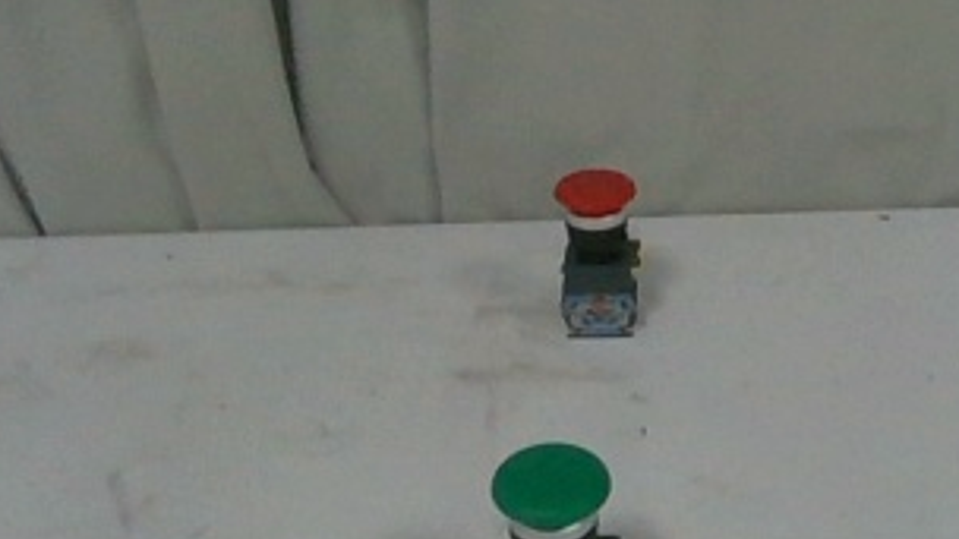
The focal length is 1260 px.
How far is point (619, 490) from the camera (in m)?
0.51
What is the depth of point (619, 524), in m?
0.50
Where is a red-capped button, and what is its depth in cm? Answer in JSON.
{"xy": [591, 193], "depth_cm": 57.7}
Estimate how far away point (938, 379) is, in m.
0.57
